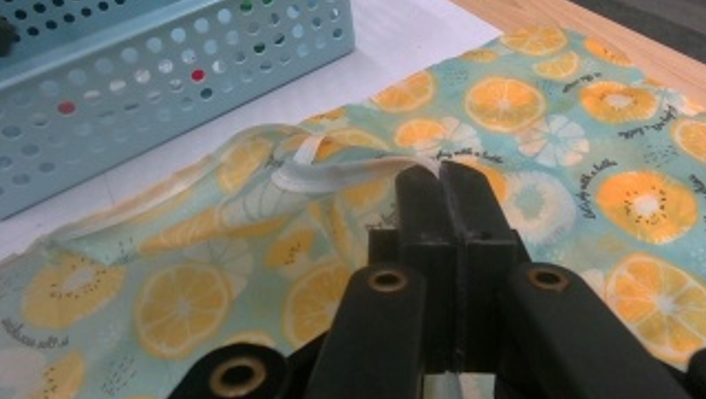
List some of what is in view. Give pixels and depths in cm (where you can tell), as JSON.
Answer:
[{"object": "fabric", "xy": [347, 162]}, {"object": "basket", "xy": [146, 45], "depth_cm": 28.2}]

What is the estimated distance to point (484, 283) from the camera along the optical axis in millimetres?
80

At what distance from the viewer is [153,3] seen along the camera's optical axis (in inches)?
17.92

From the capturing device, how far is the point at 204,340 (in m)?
0.237

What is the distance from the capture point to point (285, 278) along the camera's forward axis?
0.812 feet

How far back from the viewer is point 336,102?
0.336 meters

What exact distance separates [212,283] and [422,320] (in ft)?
0.681

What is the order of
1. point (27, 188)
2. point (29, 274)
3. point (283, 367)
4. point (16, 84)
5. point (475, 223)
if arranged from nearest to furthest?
point (283, 367)
point (475, 223)
point (16, 84)
point (29, 274)
point (27, 188)

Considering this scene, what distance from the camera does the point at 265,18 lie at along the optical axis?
31.1 centimetres

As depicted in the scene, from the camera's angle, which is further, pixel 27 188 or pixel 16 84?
pixel 27 188

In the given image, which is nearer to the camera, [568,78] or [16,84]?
[16,84]

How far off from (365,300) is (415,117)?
24.7 centimetres

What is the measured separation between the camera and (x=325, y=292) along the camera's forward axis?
239 mm

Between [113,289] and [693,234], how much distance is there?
0.974ft

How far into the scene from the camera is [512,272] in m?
0.075

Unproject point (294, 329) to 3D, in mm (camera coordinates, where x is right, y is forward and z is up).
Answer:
(-27, 231, -61)

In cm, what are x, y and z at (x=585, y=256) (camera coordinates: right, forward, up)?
(11.3, 22.6, -2.8)

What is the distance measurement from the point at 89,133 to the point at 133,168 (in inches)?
1.39
